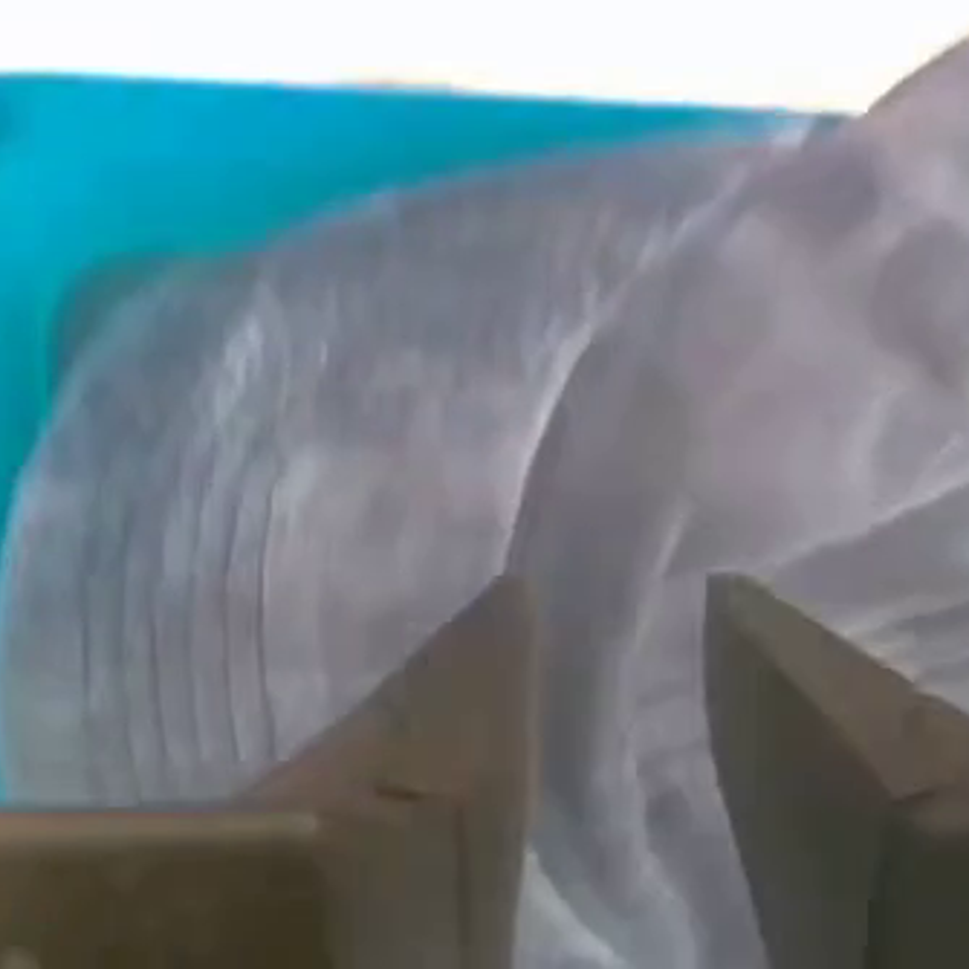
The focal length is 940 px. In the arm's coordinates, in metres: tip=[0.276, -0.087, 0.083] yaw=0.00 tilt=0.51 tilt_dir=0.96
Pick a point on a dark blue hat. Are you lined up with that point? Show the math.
Dark blue hat: at (574, 507)
Where the gripper would land: (563, 593)
Error right in the picture: about 0.002 m
Error up in the picture: about 0.012 m
Picture right, in the arm's axes = (cos(yaw), sin(yaw)) = (cos(0.00), sin(0.00)) = (1.000, 0.000)
Picture up, in the arm's axes = (-sin(yaw), cos(yaw)) = (0.000, 1.000)
Move = error right * picture right + error up * picture up = 0.002 * (1.000, 0.000) + 0.012 * (0.000, 1.000) = (0.002, 0.012) m
New position = tip + move = (0.276, -0.087) + (0.002, 0.012) = (0.278, -0.075) m
Distance to move = sqrt(0.002^2 + 0.012^2) = 0.012 m
Lined up (within 0.02 m)? 0.012 < 0.02, so yes
